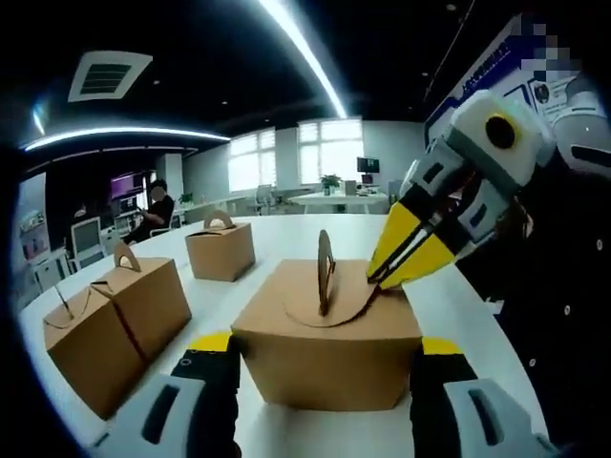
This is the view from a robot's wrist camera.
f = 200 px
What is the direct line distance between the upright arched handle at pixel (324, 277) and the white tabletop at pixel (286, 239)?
0.46 m.
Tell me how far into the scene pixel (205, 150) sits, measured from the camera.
4.96 m.
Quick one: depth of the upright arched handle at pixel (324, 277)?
0.11 m.
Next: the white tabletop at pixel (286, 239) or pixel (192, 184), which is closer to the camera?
The white tabletop at pixel (286, 239).
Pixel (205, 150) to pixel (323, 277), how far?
6.67 m.
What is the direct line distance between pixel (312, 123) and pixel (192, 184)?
4.16 m.
